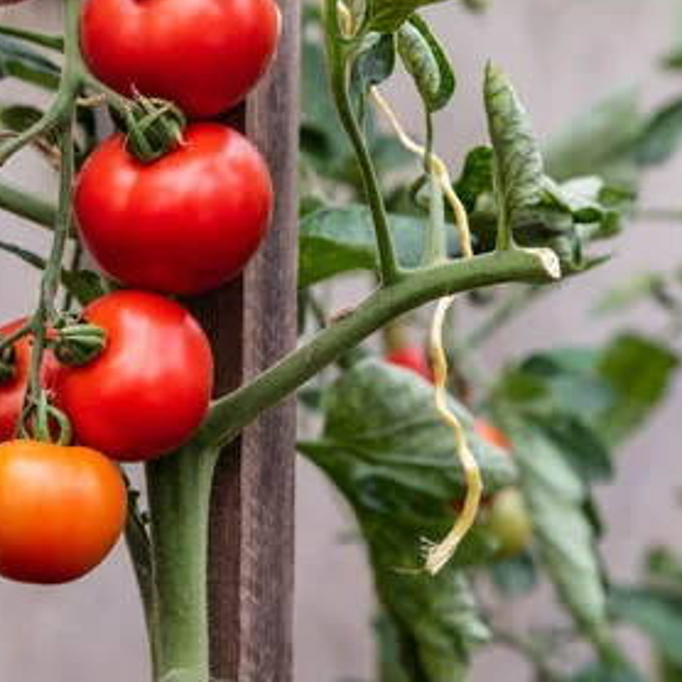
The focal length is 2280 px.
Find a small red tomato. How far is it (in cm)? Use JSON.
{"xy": [175, 212], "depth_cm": 69.6}
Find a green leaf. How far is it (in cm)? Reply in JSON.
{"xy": [558, 511], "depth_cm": 101.3}
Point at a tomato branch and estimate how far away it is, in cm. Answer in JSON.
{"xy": [361, 329], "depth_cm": 71.3}
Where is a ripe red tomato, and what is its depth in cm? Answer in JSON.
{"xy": [185, 33], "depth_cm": 69.5}
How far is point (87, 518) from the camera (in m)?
0.674
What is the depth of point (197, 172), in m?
0.700
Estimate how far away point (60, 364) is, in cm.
70.3
